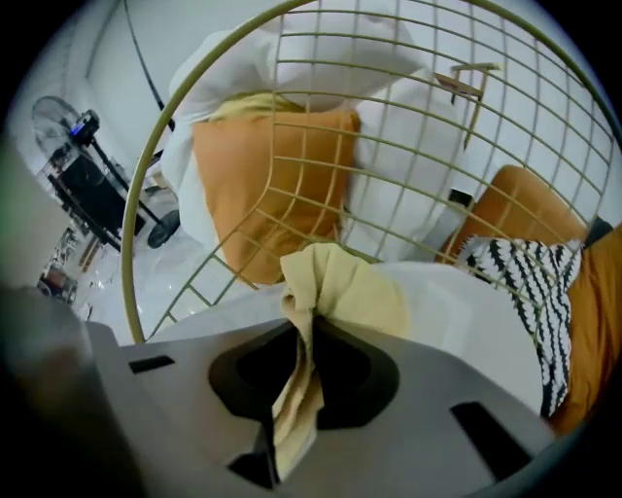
- the spot at pixel (205,183) distance from viewpoint: 11.9 inches
- the spot at pixel (388,197) camera range: 13.7 inches
- camera depth of the spot at pixel (212,220): 15.4 inches
- the spot at pixel (300,135) or the spot at pixel (182,220) farther away: the spot at pixel (182,220)
- the spot at pixel (381,200) observed depth: 14.2 inches
- depth of the spot at pixel (338,170): 12.6 inches
